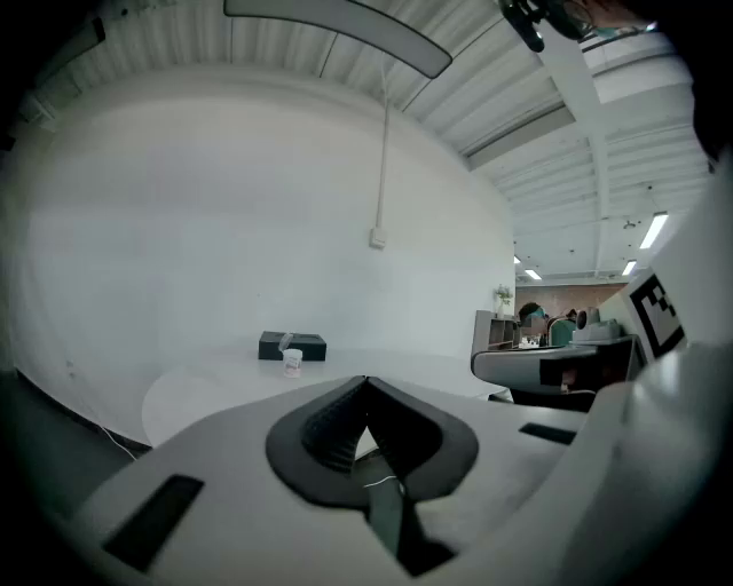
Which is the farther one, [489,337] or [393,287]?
[489,337]

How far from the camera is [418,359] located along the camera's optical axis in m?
0.78

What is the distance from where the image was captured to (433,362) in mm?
762

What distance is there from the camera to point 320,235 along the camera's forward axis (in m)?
0.76

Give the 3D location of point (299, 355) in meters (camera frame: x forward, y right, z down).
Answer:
(0.451, -0.187, 0.174)

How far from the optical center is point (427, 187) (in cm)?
108.9

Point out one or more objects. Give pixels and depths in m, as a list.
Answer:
- container [293,362]: 0.434 m

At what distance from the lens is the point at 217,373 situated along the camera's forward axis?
36.5 cm

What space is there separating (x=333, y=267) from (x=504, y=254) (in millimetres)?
1967

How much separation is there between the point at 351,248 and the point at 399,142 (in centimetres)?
93.5

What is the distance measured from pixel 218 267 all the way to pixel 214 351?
34.3 cm

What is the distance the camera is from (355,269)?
2.737ft

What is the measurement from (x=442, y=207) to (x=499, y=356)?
132.9cm

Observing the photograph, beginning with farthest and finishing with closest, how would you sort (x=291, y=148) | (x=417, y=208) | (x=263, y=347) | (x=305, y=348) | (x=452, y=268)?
(x=452, y=268) > (x=417, y=208) > (x=291, y=148) > (x=305, y=348) > (x=263, y=347)

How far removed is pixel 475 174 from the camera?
4.844ft

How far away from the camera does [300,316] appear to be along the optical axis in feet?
2.35

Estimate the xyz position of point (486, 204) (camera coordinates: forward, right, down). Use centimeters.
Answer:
(151.1, 127.8, -95.6)

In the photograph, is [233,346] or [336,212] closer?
[233,346]
